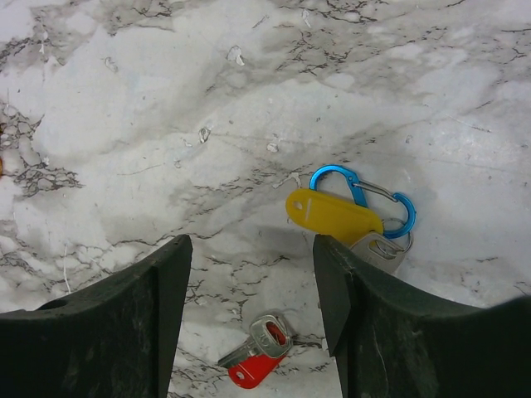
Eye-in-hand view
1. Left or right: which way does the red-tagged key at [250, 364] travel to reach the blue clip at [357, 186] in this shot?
right
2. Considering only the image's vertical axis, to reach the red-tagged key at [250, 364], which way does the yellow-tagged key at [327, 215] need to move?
down
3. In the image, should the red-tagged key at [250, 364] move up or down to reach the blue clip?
up
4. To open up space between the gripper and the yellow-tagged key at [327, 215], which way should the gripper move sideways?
left
